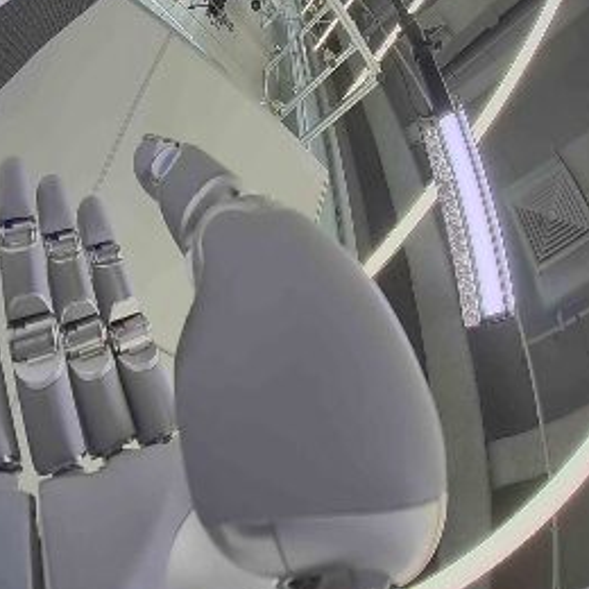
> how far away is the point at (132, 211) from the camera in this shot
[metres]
1.19
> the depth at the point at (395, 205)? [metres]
2.74
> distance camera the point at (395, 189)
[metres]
2.77
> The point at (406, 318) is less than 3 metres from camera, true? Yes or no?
yes
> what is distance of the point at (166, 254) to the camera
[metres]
1.31
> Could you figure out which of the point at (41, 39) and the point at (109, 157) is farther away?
point at (109, 157)
